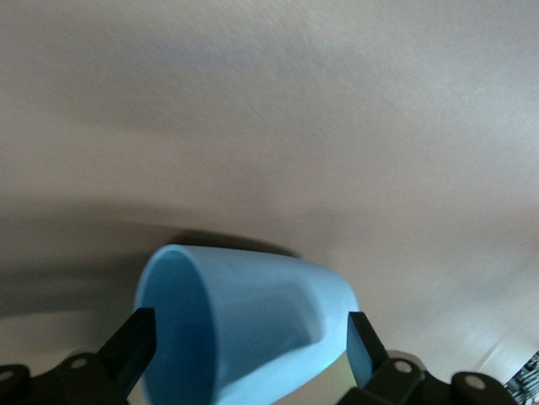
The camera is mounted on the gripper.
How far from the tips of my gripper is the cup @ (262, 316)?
Looks like 1.4 inches.
